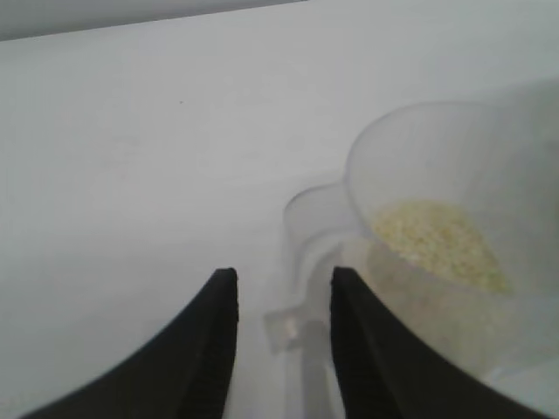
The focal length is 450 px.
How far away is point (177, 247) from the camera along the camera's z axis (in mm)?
201

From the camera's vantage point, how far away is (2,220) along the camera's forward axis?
0.697ft

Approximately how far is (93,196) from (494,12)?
32.6 cm

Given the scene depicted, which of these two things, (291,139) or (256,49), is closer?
(291,139)

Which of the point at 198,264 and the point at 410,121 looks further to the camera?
the point at 410,121

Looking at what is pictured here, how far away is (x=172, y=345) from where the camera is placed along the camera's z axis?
3.24 inches

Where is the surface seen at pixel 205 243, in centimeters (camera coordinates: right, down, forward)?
(-3.6, 2.1, 20.3)

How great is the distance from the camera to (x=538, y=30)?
337 millimetres

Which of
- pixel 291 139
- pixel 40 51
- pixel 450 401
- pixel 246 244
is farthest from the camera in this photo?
pixel 40 51

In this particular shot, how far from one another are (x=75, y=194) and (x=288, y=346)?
13.1cm

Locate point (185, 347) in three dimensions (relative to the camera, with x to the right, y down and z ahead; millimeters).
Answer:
(-18, 27, 81)

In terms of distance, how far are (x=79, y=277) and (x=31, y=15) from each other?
24.0 centimetres

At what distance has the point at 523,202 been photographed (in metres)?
0.22

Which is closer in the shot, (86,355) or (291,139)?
(86,355)

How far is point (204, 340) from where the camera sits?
0.274 ft

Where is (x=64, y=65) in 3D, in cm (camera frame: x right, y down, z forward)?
(-14.9, -8.9, 30.6)

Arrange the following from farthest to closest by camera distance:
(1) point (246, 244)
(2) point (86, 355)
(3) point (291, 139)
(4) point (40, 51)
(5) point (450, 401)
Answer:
(4) point (40, 51) > (3) point (291, 139) > (1) point (246, 244) > (2) point (86, 355) > (5) point (450, 401)

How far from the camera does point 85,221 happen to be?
212 mm

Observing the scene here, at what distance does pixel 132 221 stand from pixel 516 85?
245 millimetres

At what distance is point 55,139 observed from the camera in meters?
0.25

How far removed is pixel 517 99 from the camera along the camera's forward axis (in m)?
0.28

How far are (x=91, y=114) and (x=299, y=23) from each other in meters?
0.17

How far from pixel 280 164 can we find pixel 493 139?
11.9 centimetres
